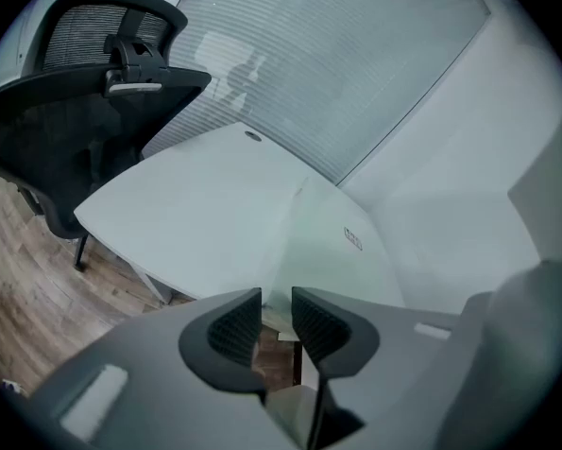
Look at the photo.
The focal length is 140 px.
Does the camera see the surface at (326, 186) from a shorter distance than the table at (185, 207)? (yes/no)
No.

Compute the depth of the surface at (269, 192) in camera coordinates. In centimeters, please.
31.9 cm.

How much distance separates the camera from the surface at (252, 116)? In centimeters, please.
48.9 cm.

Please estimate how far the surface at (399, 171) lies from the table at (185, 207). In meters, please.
0.884 m.

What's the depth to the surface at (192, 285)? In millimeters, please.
133 mm.

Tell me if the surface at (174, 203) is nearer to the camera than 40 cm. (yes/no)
Yes.

